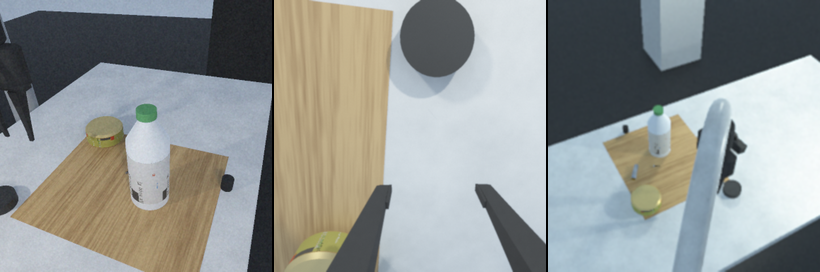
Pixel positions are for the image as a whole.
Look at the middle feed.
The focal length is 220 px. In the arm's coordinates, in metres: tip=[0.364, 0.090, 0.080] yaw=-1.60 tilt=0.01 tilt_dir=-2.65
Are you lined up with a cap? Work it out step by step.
Cap: pixel (437, 37)
Where the gripper would land: (425, 137)
Gap right in the picture ≈ 0.007 m
Gap up in the picture ≈ 0.084 m
Picture right, in the arm's axes = (cos(yaw), sin(yaw)) = (cos(-1.60), sin(-1.60)) = (-0.029, -1.000)
Picture up, in the arm's axes = (-sin(yaw), cos(yaw)) = (1.000, -0.029)
Move = gap right · picture right + gap up · picture up = 0.007 · (-0.029, -1.000) + 0.084 · (1.000, -0.029) = (0.084, -0.009) m
Target = tip + move = (0.364, 0.090) + (0.084, -0.009) = (0.448, 0.081) m
Distance to move = √(0.084² + (-0.009)²) = 0.084 m
Lined up (within 0.02 m)? 0.084 ≥ 0.02, so no
